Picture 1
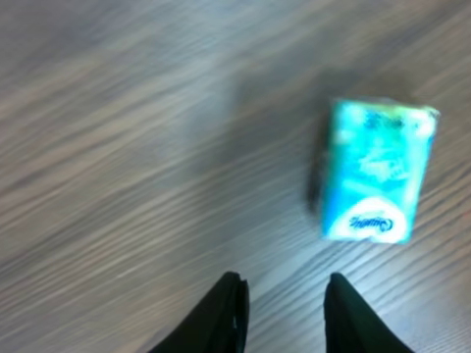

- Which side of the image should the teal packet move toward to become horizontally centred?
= left
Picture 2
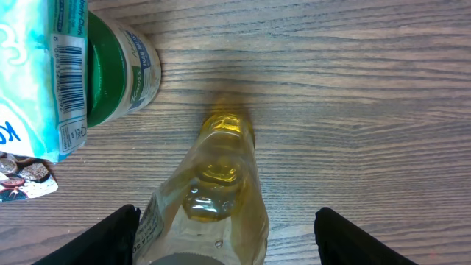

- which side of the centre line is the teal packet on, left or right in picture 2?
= left
